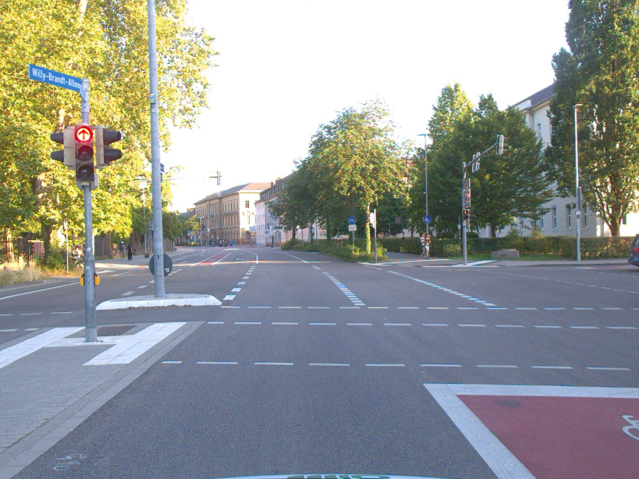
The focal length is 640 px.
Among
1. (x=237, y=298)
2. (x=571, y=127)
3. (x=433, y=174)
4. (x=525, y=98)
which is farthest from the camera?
(x=525, y=98)

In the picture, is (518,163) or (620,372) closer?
(620,372)

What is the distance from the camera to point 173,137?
1564 inches

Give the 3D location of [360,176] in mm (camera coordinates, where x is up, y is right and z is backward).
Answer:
(4064, 2767, -43368)

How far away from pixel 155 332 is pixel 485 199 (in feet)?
132

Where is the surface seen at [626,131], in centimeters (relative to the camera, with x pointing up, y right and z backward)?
(617, 1833, -3888)

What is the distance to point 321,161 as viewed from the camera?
4256 cm

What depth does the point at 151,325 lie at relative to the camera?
1160cm

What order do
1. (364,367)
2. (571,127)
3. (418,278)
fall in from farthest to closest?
(571,127) → (418,278) → (364,367)

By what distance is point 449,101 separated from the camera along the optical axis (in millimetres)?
55262

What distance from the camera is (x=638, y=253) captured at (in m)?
27.7

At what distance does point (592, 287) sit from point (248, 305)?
458 inches

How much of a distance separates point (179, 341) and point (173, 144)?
31.0 m

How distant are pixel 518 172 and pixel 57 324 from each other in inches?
1500

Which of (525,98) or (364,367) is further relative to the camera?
(525,98)

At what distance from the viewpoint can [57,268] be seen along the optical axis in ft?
118

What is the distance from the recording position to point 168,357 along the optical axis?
8.40 metres

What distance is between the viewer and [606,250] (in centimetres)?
3841

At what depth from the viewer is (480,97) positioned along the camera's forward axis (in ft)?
159

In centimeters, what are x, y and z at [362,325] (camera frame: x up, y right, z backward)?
(-150, 78, -1189)

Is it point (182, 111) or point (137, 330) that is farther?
point (182, 111)

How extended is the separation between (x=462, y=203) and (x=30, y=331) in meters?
37.2

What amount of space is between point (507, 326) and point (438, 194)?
35710 mm
